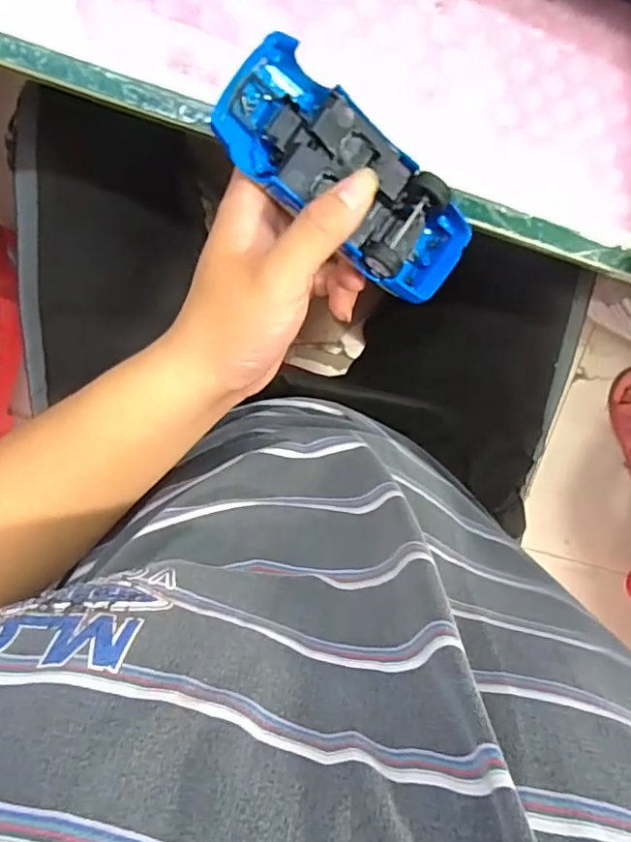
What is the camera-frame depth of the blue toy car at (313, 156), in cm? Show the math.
Edges: (236, 75), (447, 279)
True span across the view ≈ 14.0 cm
Apparent span = √((447 − 236)² + (279 − 75)²) = 293 px
Focal length ≈ 580 px
Distance = focal length × true span ÷ apparent span = 580 × 14.0 ÷ 293 = 27.7 cm
